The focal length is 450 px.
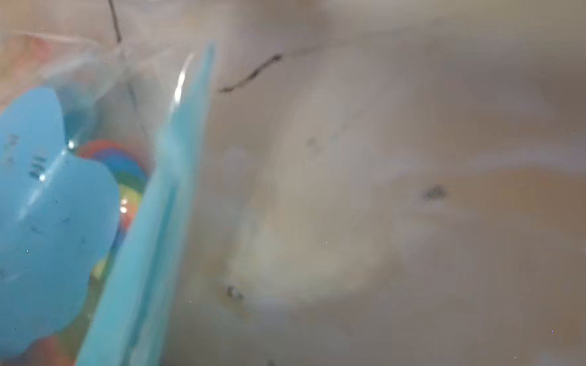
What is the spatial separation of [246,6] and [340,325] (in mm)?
48

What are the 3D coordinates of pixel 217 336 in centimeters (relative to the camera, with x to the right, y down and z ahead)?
(-1.5, 2.7, 8.7)

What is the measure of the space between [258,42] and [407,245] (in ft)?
0.110

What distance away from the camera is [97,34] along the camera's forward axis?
85mm

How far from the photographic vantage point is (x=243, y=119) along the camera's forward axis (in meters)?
0.074

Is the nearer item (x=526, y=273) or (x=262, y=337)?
(x=526, y=273)

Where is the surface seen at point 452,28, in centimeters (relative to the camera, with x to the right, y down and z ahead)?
(1.7, -1.7, 5.9)

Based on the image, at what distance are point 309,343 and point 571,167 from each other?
41mm

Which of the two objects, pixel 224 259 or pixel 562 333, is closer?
pixel 562 333

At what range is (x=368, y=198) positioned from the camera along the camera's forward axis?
0.068 metres

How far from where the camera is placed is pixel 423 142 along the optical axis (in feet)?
0.207

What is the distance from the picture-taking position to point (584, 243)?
2.33 inches

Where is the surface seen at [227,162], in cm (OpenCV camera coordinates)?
(-1.2, -0.3, 7.8)

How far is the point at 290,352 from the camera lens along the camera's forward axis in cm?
8.0

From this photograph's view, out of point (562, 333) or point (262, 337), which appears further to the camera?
point (262, 337)

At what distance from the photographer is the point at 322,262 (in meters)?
0.074

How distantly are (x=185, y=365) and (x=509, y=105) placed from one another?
7.1cm

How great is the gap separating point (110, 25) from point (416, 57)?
5.7 centimetres

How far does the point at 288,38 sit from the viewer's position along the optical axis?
0.067 meters

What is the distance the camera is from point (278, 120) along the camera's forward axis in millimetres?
71
